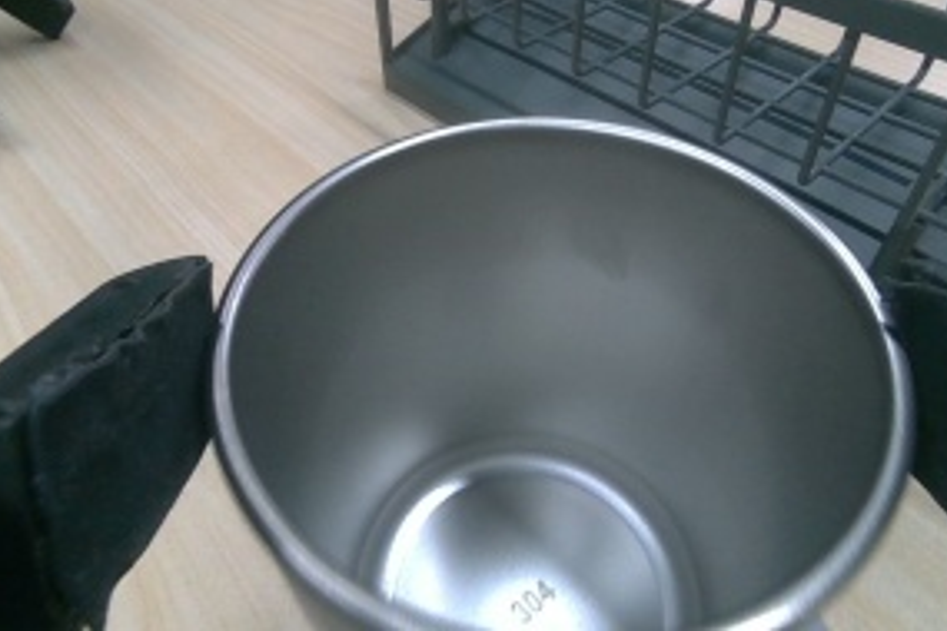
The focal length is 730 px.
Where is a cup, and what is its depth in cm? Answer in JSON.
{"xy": [556, 383], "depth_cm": 12.7}
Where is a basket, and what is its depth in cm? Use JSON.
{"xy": [775, 51], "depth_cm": 26.1}
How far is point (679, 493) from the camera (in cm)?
11.2
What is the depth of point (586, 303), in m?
0.121
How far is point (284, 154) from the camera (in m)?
0.287
